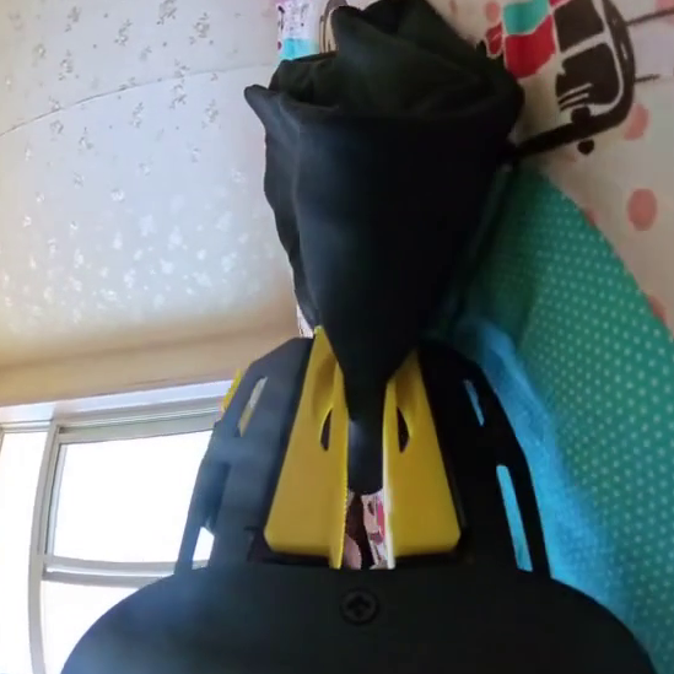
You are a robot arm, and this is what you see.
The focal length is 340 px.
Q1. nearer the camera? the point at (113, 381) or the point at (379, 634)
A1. point at (379, 634)

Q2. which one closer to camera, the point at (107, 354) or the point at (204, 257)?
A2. point at (204, 257)

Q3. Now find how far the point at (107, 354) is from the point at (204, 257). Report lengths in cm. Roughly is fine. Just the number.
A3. 90

